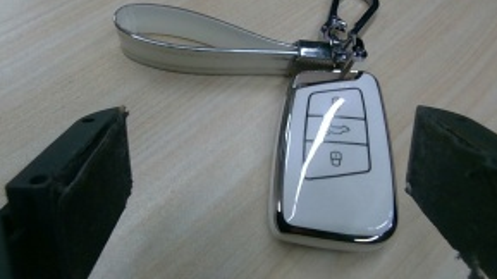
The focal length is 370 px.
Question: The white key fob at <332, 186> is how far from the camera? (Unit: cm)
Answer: 11.7 cm

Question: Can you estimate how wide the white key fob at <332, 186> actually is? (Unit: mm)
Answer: 38 mm

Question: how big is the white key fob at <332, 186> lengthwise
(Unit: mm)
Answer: 63 mm

